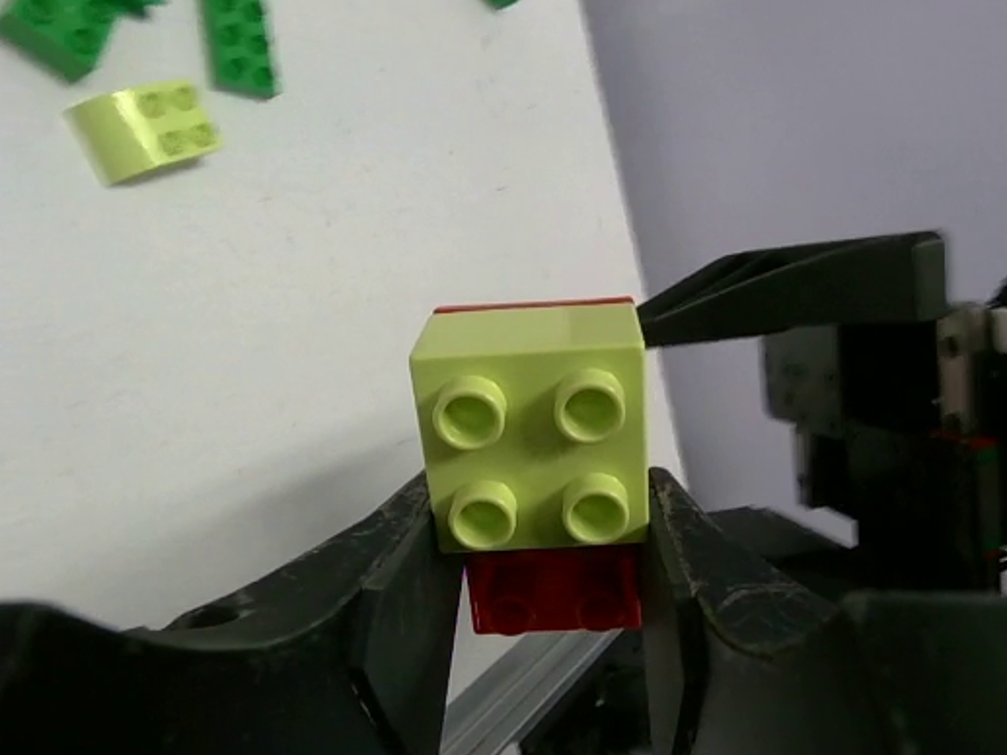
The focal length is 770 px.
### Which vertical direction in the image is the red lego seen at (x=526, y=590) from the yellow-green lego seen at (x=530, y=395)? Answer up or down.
down

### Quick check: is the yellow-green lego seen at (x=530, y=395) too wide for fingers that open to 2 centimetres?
Yep.

